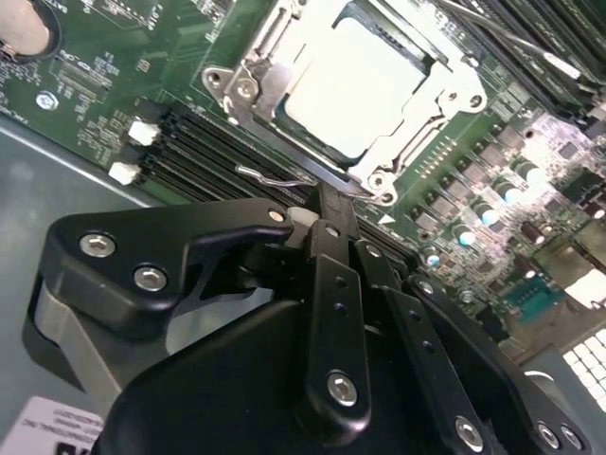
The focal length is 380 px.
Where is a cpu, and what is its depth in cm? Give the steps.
Location: (356, 90)
Opposite edges: (318, 138), (389, 46)
Apparent span = √((389 − 318)² + (138 − 46)²) = 116 px
Actual span ≈ 4.4 cm
Depth = focal length × actual span ÷ apparent span = 380 × 4.4 ÷ 116 = 14.4 cm
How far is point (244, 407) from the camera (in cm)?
6.0
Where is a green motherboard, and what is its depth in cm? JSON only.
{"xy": [103, 75], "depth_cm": 15.0}
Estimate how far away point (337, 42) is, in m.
0.139
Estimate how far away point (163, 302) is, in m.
0.068
